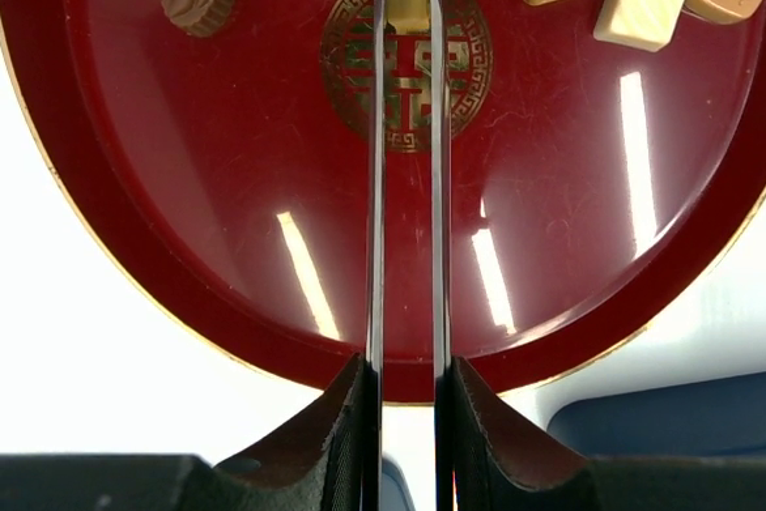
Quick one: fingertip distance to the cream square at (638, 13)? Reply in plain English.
Distance from the fingertips to the cream square at (638, 13): 0.150 meters.
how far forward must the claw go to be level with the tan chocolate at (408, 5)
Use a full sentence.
The tan chocolate at (408, 5) lies ahead of the gripper tips, along the gripper axis, by 0.090 meters.
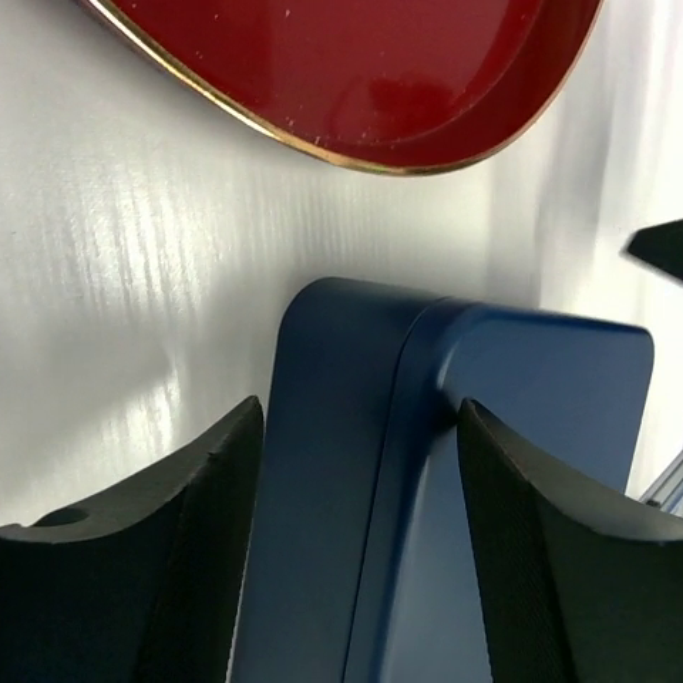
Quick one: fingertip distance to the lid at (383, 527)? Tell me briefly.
Distance from the fingertips to the lid at (383, 527): 0.032 meters.
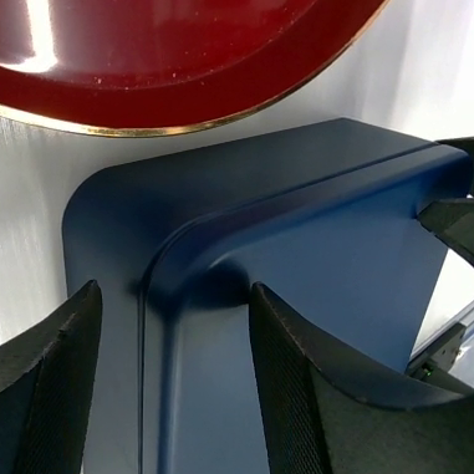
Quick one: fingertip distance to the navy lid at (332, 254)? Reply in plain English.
Distance from the fingertips to the navy lid at (332, 254): 0.063 meters.
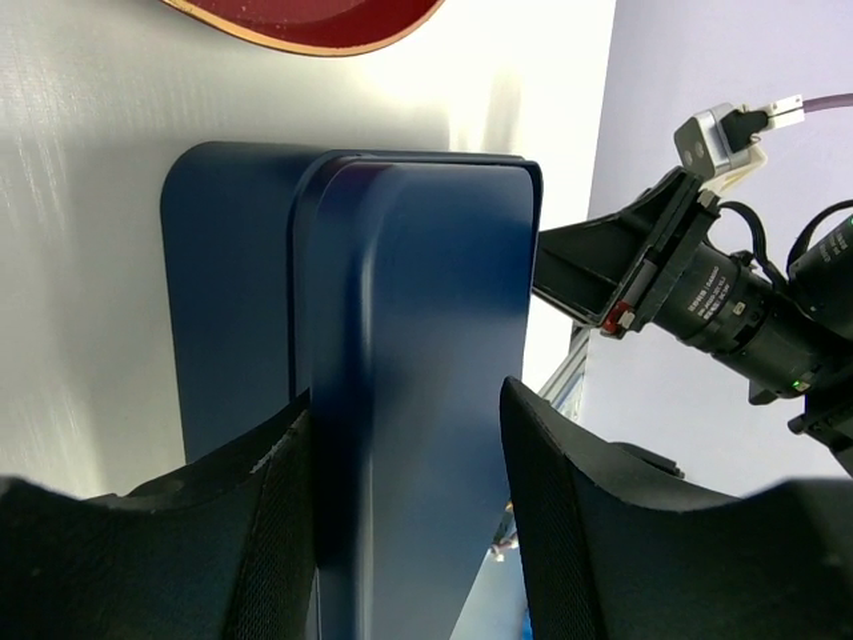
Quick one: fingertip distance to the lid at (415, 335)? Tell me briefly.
Distance from the fingertips to the lid at (415, 335): 0.020 meters.
